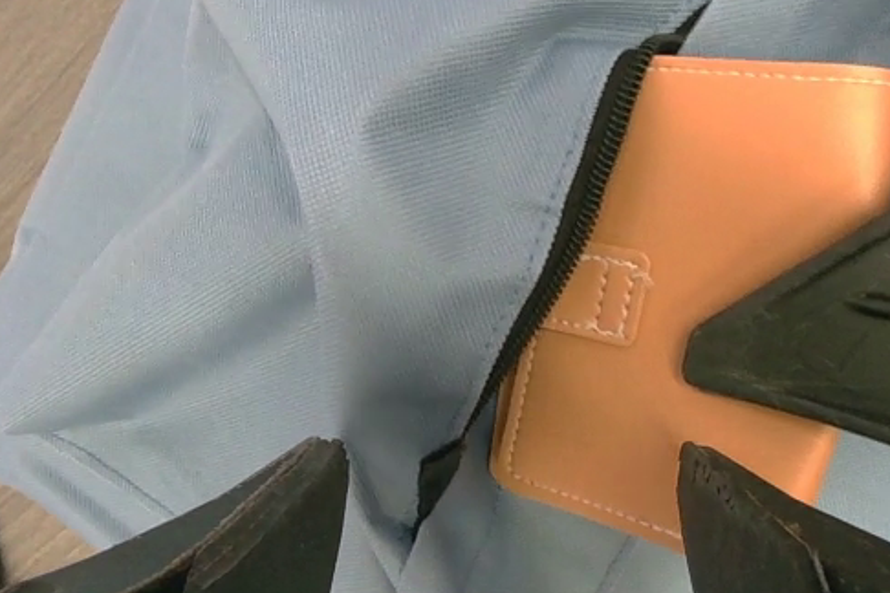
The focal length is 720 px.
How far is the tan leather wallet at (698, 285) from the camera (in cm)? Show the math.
Actual size ≈ 10.1 cm
Edges: (642, 535), (749, 63)
Apparent size = √((749 - 642)² + (535 - 63)²) = 484 px
Depth = focal length · actual size / apparent size = 720 · 10.1 / 484 = 15.0 cm
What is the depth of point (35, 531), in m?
0.370
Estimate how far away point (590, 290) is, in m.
0.162
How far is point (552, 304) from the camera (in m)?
0.164
